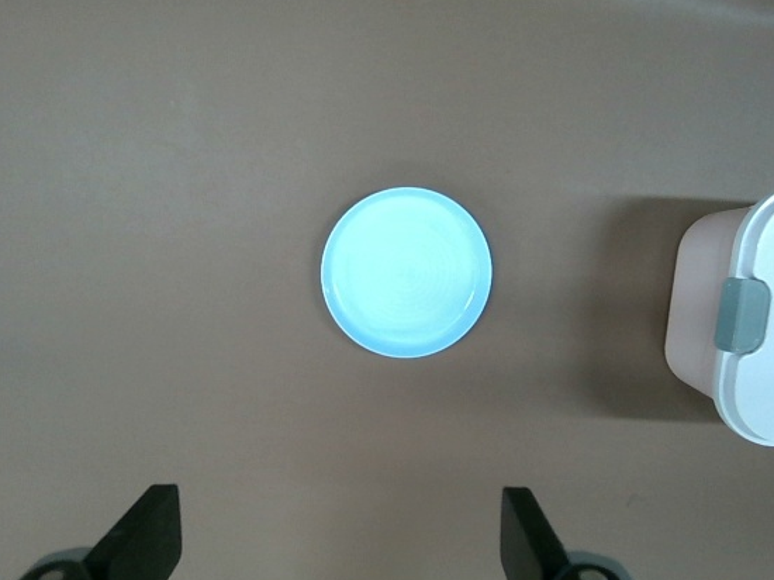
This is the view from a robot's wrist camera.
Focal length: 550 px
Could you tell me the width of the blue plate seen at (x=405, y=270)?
7.4 inches

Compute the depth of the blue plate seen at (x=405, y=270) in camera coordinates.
23.9 inches

